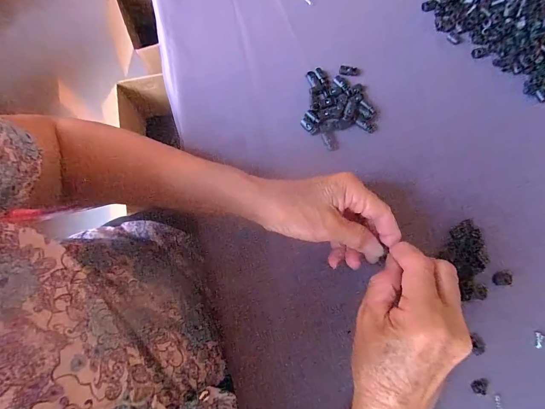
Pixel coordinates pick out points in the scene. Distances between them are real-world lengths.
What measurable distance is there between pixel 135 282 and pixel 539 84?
50.6 cm

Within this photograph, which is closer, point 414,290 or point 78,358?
point 78,358

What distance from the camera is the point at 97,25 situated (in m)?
1.189

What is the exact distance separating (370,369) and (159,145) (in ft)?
0.855

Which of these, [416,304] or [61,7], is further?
[61,7]

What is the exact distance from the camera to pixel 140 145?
282mm

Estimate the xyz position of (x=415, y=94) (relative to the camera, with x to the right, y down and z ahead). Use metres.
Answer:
(0.199, -0.152, 0.407)

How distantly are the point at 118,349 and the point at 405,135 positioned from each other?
0.423 m

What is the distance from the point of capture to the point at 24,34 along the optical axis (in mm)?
1240

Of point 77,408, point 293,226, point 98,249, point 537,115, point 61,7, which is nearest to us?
point 77,408

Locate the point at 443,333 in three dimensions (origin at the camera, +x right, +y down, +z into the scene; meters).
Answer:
(0.107, 0.080, 0.183)

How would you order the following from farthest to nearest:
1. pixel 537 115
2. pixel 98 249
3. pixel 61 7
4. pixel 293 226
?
pixel 61 7
pixel 537 115
pixel 98 249
pixel 293 226

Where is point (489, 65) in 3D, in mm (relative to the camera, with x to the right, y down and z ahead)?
(269, -171, 363)

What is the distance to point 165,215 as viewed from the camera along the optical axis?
37.0 centimetres

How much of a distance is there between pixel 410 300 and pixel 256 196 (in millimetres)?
138

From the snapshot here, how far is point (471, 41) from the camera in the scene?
14.33 inches

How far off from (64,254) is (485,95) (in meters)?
0.482

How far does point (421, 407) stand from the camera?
193 millimetres

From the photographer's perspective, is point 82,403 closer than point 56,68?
Yes

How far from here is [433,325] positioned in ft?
0.608

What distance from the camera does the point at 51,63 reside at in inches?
50.94

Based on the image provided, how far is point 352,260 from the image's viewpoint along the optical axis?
0.885 feet

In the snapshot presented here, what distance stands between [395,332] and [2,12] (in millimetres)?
1743
